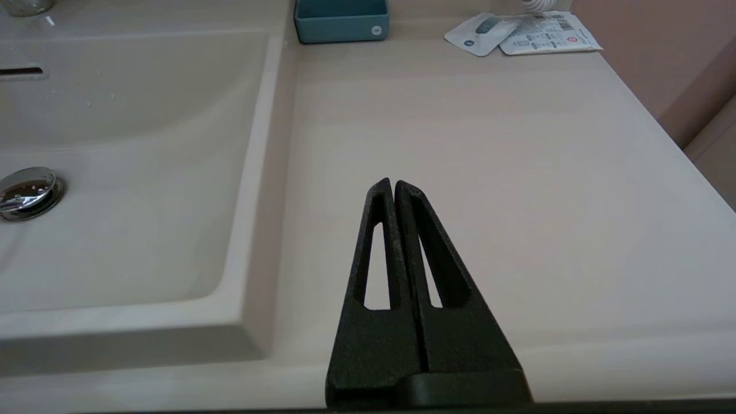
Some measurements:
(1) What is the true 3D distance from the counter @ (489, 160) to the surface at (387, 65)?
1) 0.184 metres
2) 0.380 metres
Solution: 1) 0.184 metres
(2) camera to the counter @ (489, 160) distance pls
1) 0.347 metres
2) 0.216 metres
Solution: 1) 0.347 metres
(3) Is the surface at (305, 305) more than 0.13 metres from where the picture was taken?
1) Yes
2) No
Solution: 1) Yes
